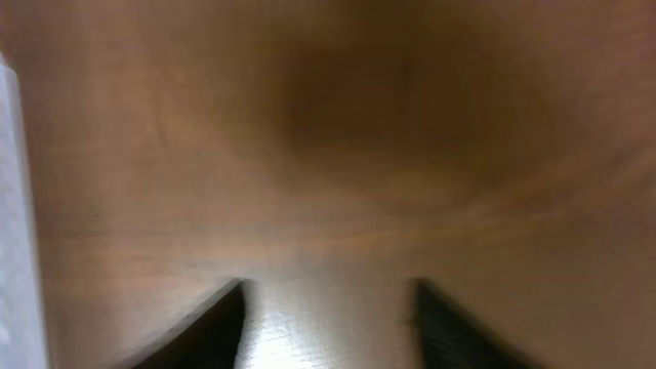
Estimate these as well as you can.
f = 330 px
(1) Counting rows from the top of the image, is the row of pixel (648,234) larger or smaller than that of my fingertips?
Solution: Smaller.
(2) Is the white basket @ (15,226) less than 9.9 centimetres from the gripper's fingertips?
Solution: No.
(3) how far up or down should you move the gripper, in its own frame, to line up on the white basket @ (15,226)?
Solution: Down: 2.1 centimetres.
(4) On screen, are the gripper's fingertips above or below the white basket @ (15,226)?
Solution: Below.
